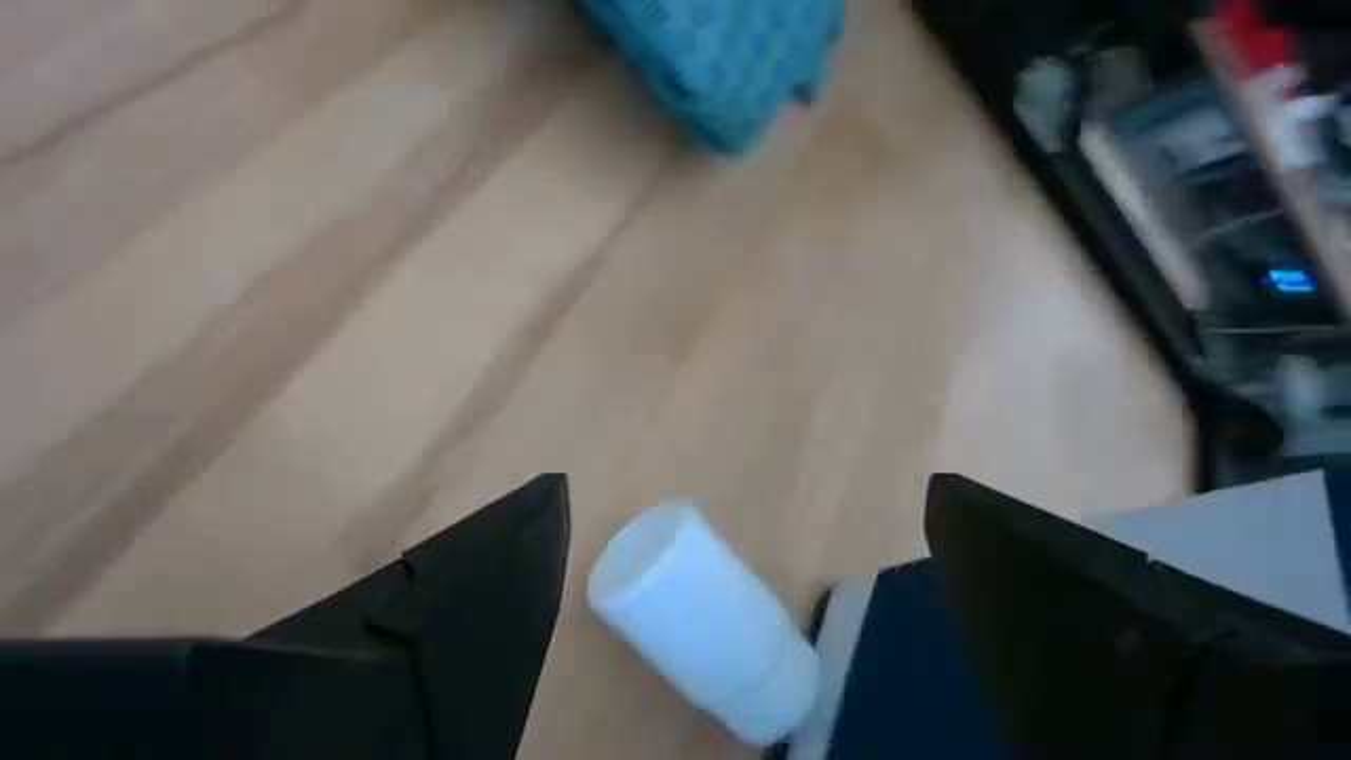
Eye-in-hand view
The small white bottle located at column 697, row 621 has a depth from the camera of 18.9 centimetres.
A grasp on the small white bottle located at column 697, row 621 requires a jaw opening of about 4.0 centimetres.
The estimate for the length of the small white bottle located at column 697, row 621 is 8.3 centimetres.
